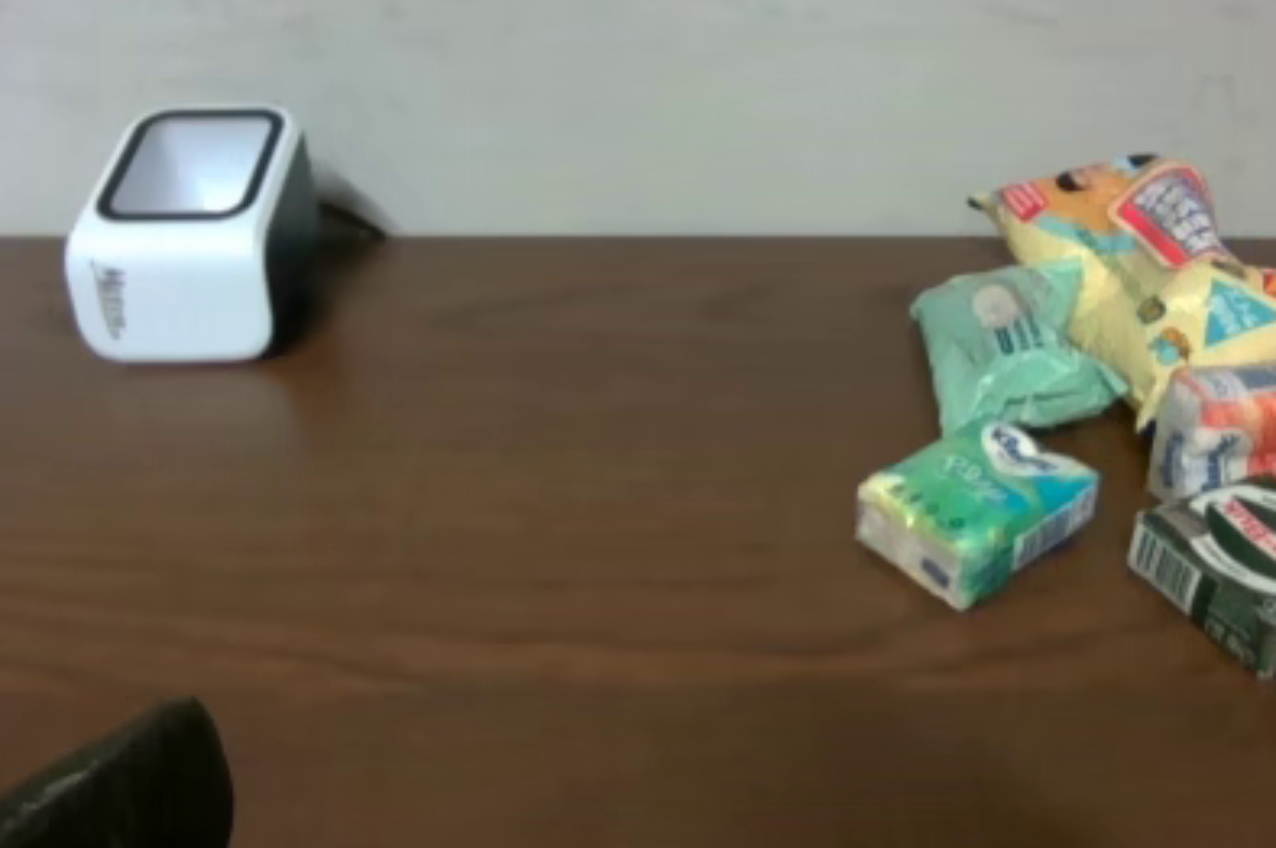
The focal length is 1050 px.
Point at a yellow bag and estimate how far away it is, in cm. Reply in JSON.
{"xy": [1177, 305], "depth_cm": 43.6}
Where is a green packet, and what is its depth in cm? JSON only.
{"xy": [966, 509], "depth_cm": 34.9}
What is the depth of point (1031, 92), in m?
0.577
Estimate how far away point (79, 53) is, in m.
0.562
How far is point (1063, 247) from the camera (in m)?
0.512
